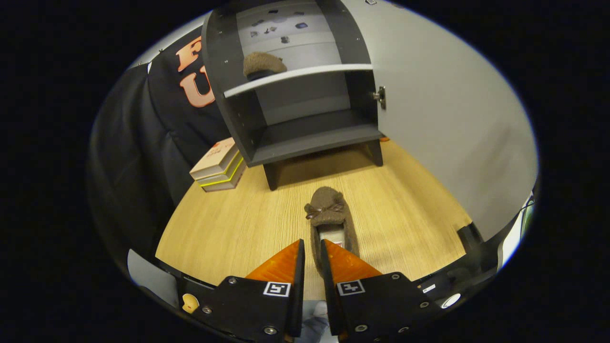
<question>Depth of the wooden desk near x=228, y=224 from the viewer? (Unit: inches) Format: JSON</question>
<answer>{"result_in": 14.4}</answer>
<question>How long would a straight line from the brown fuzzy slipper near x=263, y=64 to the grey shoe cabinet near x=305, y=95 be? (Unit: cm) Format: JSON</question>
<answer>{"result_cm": 30.9}</answer>
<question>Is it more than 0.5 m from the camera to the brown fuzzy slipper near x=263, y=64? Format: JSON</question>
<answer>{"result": false}</answer>
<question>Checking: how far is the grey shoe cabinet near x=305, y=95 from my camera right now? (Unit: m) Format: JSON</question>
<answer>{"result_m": 0.508}</answer>
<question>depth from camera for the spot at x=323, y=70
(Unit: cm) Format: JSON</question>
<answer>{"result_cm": 23.3}</answer>
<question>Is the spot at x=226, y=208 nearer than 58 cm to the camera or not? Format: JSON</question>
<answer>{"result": true}</answer>
